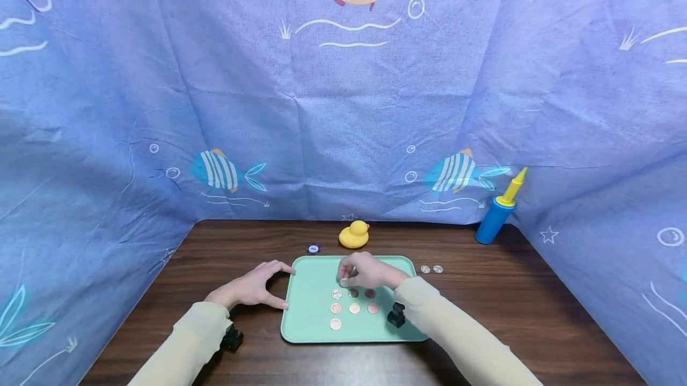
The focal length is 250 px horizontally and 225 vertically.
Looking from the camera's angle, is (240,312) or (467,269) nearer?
(240,312)

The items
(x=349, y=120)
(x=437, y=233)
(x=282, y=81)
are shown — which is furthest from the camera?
(x=437, y=233)

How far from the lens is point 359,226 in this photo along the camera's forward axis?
0.682 m

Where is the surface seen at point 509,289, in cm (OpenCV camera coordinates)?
(40.0, 25.7, 60.1)

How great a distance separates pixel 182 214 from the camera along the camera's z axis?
2.250ft

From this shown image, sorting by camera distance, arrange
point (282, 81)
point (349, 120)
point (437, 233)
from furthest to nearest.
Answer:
point (437, 233), point (349, 120), point (282, 81)

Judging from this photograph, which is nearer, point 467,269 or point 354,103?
point 354,103

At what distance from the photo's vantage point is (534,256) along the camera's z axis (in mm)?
694

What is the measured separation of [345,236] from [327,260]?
0.087 m

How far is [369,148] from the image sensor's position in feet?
1.919

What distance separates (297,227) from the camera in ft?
2.530

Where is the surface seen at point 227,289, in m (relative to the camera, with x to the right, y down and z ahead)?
(-0.225, 0.208, 0.485)

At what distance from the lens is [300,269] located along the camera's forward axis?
614mm

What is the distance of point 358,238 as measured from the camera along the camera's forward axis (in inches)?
26.96

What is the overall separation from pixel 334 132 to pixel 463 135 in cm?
31.5

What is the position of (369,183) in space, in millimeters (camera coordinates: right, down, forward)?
(67, -28, 641)

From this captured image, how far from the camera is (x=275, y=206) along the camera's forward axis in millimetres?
720

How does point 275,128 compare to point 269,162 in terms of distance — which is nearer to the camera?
point 275,128

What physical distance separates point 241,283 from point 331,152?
367mm

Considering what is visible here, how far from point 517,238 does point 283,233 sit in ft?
2.293

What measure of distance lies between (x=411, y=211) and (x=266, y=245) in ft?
1.386

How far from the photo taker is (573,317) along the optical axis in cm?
54.8

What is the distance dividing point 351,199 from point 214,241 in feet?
1.347
